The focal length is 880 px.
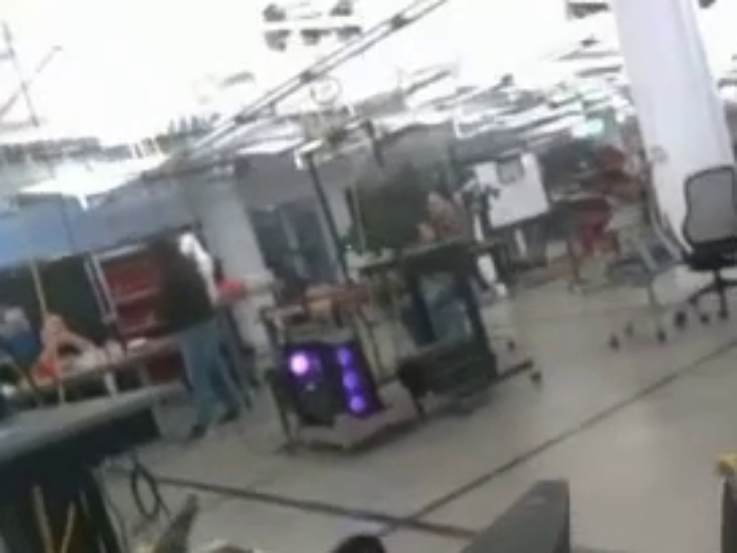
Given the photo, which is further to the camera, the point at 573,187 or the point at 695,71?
the point at 573,187

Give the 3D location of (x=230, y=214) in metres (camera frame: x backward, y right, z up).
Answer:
(-5.726, -0.796, 0.365)

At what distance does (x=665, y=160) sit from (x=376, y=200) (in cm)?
183.2

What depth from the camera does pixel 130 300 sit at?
18.213ft

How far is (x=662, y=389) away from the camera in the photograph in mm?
4360

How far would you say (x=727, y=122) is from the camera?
207.44 inches

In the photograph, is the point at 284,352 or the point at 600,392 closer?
the point at 600,392

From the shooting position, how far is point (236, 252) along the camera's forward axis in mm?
5721

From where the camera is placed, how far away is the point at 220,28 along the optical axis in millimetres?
5684

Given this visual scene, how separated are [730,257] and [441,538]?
306.2 cm

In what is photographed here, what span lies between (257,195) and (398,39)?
131.6cm

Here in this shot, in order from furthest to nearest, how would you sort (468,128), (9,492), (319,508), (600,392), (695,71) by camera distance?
(468,128)
(695,71)
(600,392)
(319,508)
(9,492)

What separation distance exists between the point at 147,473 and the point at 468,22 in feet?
11.547

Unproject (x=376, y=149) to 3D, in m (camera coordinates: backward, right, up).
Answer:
(-5.782, 0.084, 0.796)

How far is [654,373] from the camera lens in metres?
4.719

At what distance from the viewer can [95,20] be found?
5.483m

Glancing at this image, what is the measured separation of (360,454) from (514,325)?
1582 mm

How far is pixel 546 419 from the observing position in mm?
4461

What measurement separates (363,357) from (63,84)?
223.3cm

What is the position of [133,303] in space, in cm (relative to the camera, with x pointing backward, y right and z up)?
(-555.5, -132.7, -17.5)

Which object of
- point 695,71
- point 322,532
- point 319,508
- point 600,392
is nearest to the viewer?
point 322,532

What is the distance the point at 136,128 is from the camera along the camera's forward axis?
5.574m

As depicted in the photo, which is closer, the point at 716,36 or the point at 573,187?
the point at 716,36
